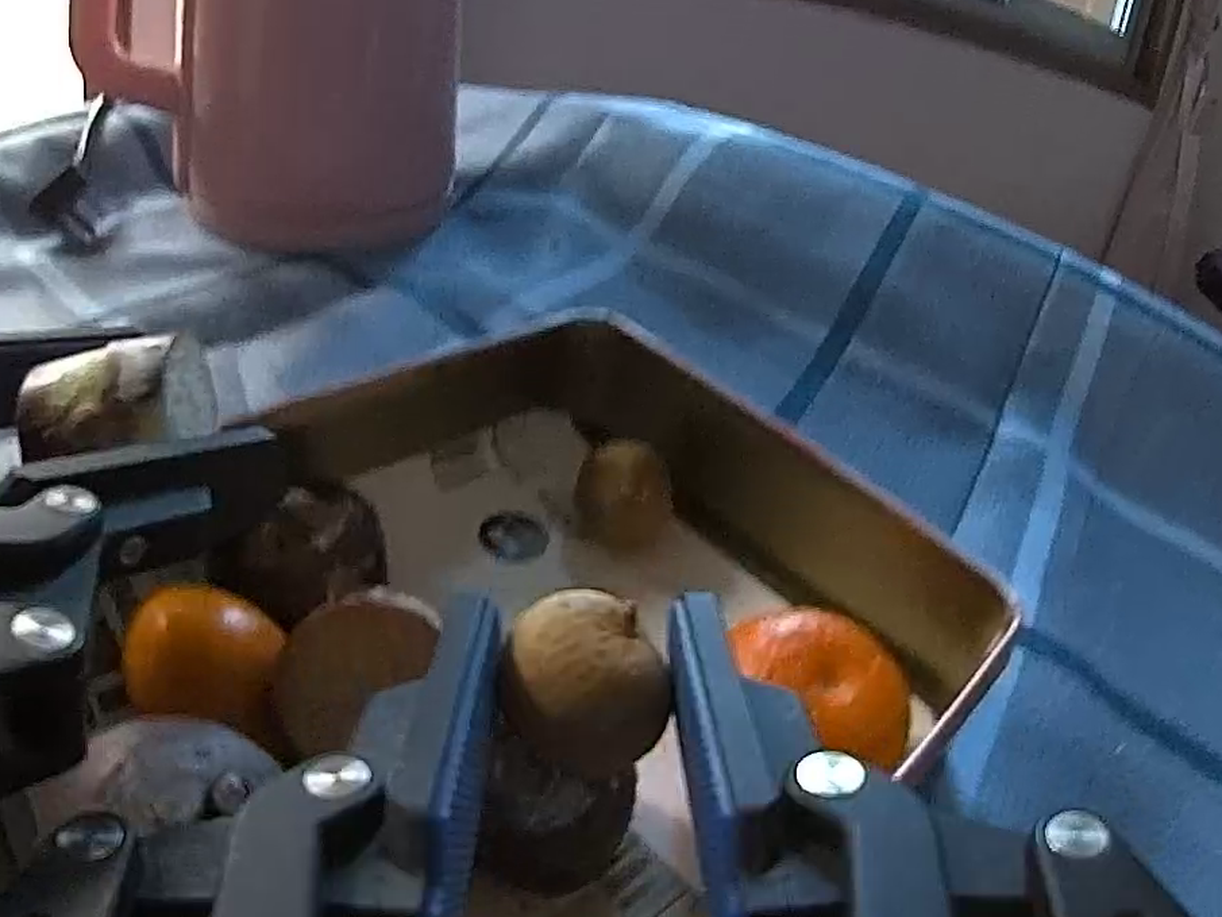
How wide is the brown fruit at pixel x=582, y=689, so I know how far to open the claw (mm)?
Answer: 22 mm
